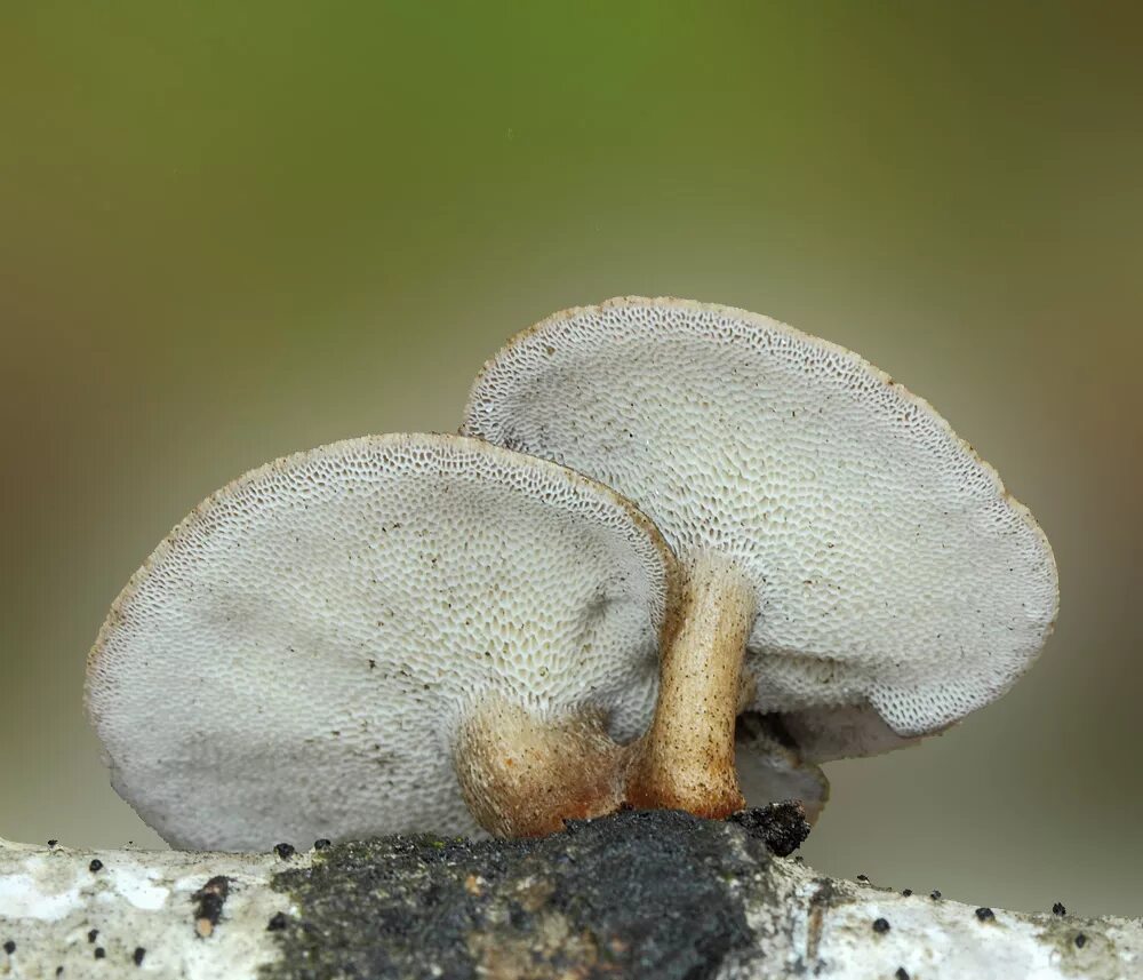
<question>What is the true 3D distance from the mushroom at <782, 531> to the short thick stem at <697, 698>? Use a full sentence.</question>
<answer>The actual distance between the mushroom at <782, 531> and the short thick stem at <697, 698> is close to 0.5in.</answer>
<question>Compute the depth of the short thick stem at <697, 698> in camera coordinates. Use a full sentence.</question>
<answer>The camera sees the short thick stem at <697, 698> at a depth of 4.4in.</answer>
<question>How far away does the mushroom at <782, 531> sit from the point where this was shot? Use a full sentence.</question>
<answer>The camera is separated from the mushroom at <782, 531> by 4.5in.</answer>
<question>Find the distance between point <942, 456> and the camera. Use a full sentence.</question>
<answer>Along the camera's viewing axis, point <942, 456> is 4.2in out.</answer>
<question>what depth is point <959, 485> at
Use a full sentence.</question>
<answer>The image puts point <959, 485> at a depth of 4.2in.</answer>
<question>Find the depth of point <431, 563>. Use a full sentence.</question>
<answer>The camera is separated from point <431, 563> by 4.3in.</answer>
